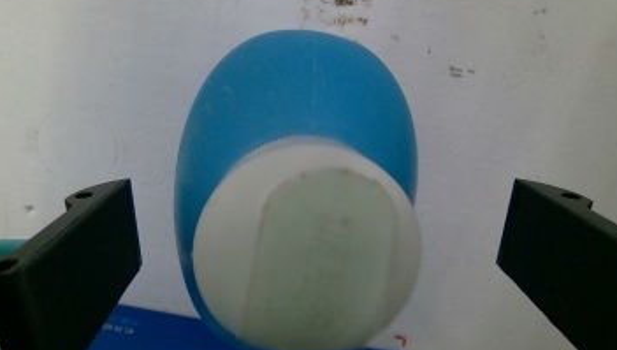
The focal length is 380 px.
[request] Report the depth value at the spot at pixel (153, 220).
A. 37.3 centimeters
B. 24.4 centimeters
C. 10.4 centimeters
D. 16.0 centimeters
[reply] B
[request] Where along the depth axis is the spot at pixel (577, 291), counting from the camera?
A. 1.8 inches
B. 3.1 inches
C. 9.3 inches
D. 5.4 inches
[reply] B
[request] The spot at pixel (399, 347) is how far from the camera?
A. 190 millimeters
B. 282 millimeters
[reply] B
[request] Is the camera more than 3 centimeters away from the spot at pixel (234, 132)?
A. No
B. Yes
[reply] B
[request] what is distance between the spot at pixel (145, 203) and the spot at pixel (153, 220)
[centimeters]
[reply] 1.3 centimeters
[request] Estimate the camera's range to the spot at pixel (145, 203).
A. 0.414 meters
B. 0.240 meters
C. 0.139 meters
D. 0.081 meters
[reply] B
